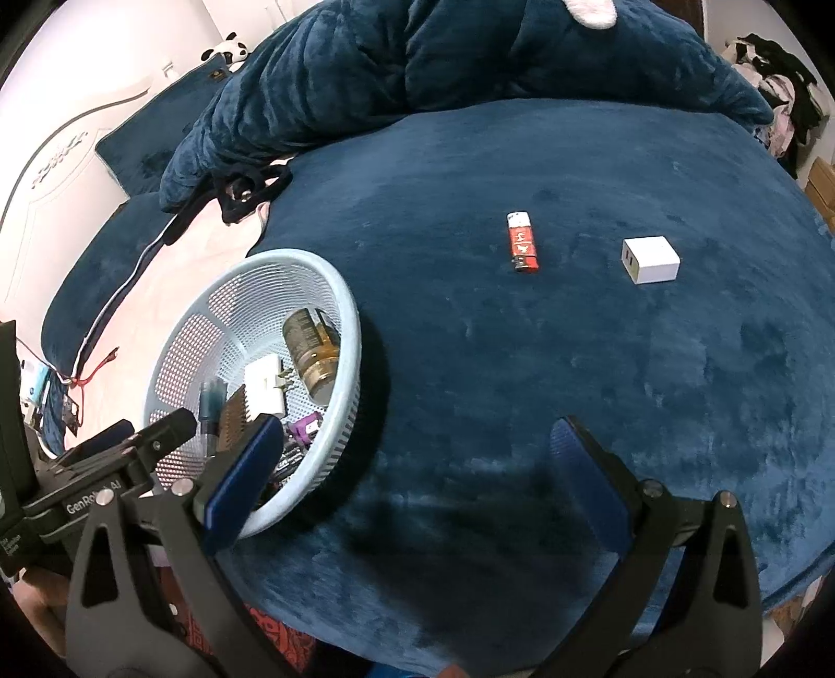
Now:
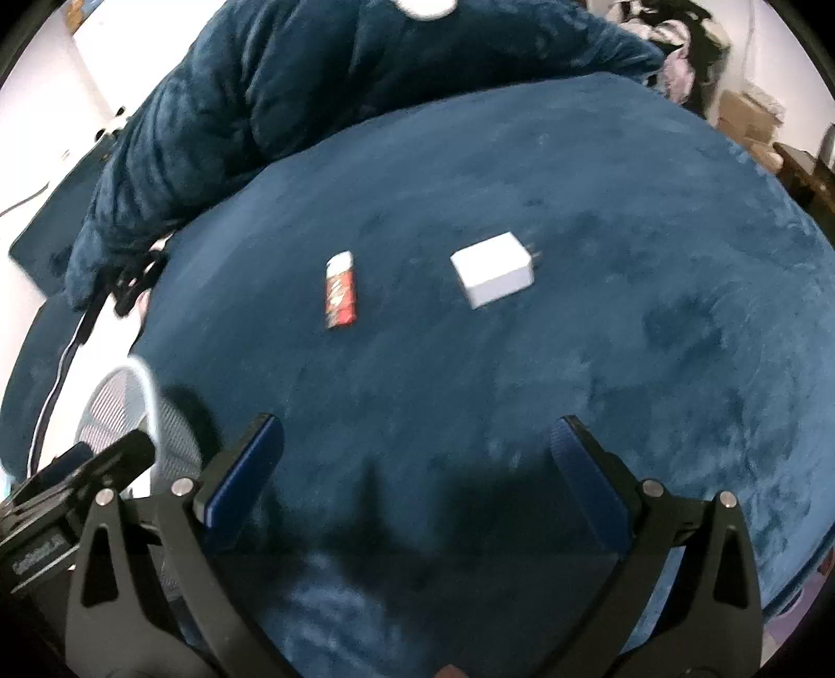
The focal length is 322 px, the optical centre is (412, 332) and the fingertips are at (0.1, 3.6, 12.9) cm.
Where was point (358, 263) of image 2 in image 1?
[535, 223]
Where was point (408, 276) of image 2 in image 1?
[581, 246]
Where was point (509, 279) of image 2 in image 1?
[664, 269]
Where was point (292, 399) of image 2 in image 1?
[478, 322]
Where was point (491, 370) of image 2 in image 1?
[648, 333]
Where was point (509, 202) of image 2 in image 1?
[658, 212]
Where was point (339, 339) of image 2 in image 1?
[524, 281]
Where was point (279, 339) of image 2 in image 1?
[464, 268]
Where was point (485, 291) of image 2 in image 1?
[645, 274]
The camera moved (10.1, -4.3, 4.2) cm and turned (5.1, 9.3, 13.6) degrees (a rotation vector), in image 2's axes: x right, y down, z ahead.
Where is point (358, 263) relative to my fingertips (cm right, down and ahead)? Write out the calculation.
Match in image 1: (535, 223)
Lens distortion: too large to triangulate
Depth by eye ≈ 28.5 cm
Right of the camera ≈ -5.0 cm
Down from the camera ≈ -6.3 cm
From the fingertips = (right, down, depth) - fingertips = (-5.0, -6.3, 28.5) - (0.1, 3.6, 12.9) = (-5.1, -9.9, 15.6) cm
Between the fingers? no
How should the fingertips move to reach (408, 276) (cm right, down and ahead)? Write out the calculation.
Match in image 1: (581, 246)
Lens distortion: too large to triangulate
Depth by eye ≈ 25.7 cm
Right of the camera = (x - centre x) * depth / focal length = (408 - 412) * 25.7 / 322 = -0.3 cm
Down from the camera = (y - centre y) * depth / focal length = (276 - 332) * 25.7 / 322 = -4.5 cm
From the fingertips = (right, down, depth) - fingertips = (-0.3, -4.5, 25.7) - (0.1, 3.6, 12.9) = (-0.4, -8.1, 12.8) cm
Between the fingers? no
